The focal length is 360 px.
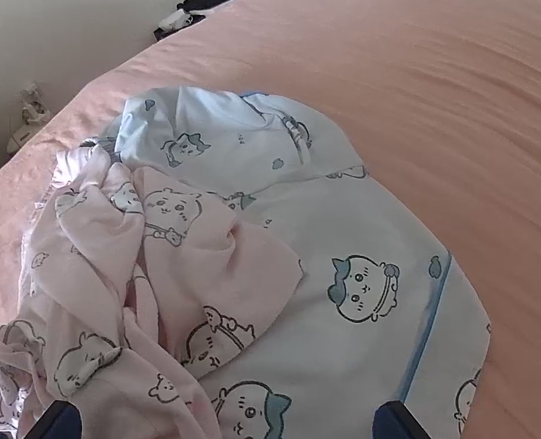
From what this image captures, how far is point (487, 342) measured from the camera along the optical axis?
155 millimetres

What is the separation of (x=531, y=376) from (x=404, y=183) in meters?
0.144

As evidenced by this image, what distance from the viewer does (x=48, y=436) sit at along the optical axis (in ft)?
0.234

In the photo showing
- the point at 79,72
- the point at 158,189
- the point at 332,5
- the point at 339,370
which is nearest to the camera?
the point at 339,370

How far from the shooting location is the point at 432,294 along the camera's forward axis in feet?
0.563

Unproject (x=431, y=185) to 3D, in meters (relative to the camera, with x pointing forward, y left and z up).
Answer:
(0.231, -0.108, 0.027)

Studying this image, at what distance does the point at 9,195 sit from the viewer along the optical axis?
35.3cm

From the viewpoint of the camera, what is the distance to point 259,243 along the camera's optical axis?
0.541 ft

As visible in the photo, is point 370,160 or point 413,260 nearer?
point 413,260

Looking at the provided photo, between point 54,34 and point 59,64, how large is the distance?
151mm

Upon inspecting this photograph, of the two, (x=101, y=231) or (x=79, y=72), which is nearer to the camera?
(x=101, y=231)

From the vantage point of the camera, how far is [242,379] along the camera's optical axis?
129mm

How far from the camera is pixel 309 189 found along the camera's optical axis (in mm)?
207

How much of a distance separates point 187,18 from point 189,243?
1.727m

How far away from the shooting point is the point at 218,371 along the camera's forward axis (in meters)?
0.130

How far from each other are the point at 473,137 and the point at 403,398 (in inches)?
8.46

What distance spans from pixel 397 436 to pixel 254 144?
0.204 m

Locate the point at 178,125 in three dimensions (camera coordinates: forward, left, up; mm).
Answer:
(271, 68, 74)

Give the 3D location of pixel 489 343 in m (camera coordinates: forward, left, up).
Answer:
(0.155, -0.113, -0.055)

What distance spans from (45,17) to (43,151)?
131.2 cm

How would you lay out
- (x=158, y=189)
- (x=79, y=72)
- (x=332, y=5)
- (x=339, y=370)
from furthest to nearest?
1. (x=79, y=72)
2. (x=332, y=5)
3. (x=158, y=189)
4. (x=339, y=370)

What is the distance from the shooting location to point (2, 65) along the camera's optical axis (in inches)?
44.76

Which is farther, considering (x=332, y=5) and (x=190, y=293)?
(x=332, y=5)
